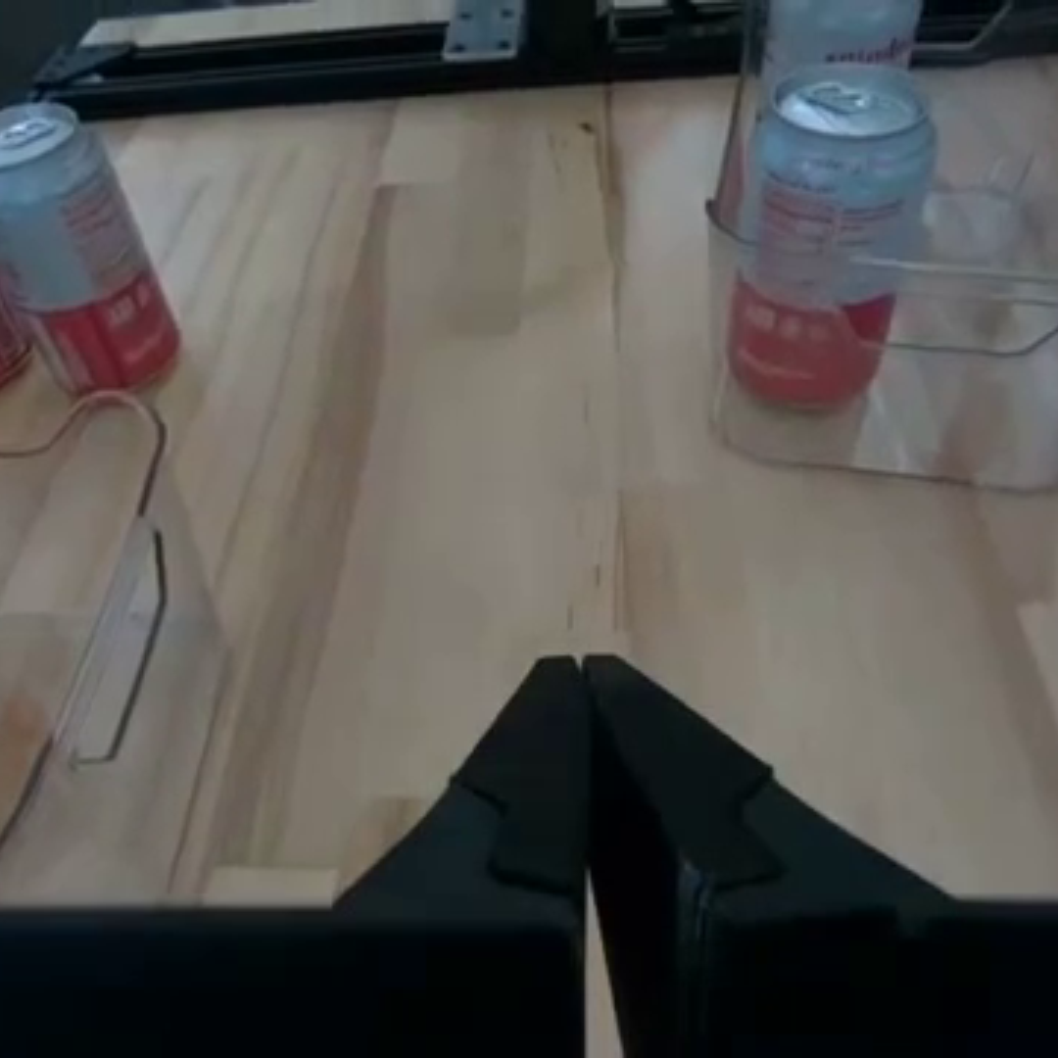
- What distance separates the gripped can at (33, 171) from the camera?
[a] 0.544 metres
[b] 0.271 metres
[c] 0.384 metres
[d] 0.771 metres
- [c] 0.384 metres
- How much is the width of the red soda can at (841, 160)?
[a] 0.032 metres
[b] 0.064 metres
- [b] 0.064 metres
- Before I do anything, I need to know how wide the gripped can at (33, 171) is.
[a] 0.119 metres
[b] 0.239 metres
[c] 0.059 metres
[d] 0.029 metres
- [c] 0.059 metres
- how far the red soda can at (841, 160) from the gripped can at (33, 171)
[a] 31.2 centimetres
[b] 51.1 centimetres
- [a] 31.2 centimetres
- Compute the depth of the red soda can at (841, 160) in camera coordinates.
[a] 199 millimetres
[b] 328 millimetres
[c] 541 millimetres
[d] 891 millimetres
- [b] 328 millimetres
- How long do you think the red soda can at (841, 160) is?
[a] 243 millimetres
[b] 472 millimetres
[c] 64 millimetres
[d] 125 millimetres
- [d] 125 millimetres
